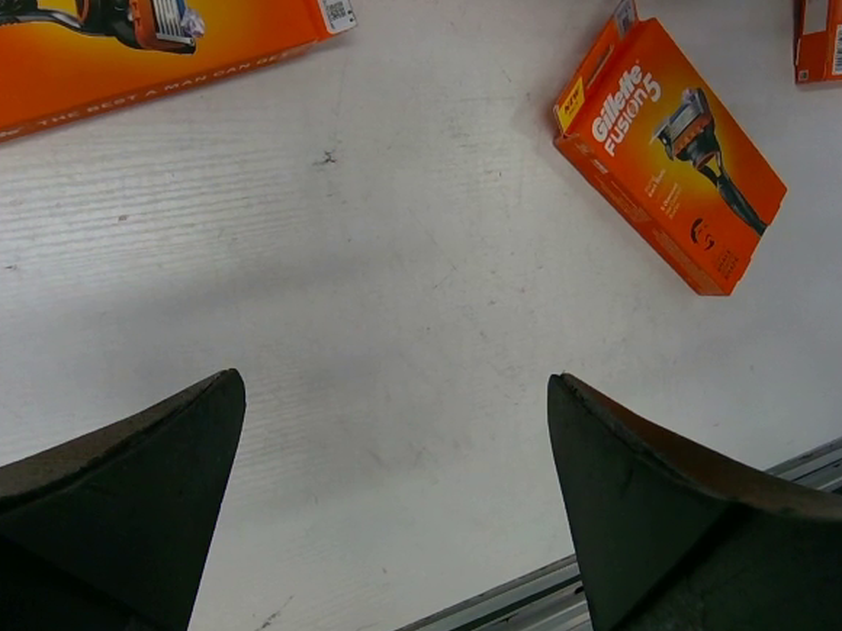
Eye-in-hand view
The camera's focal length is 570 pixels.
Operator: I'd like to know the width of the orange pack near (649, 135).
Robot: The real-world width of the orange pack near (649, 135) is close to 4.2 inches.
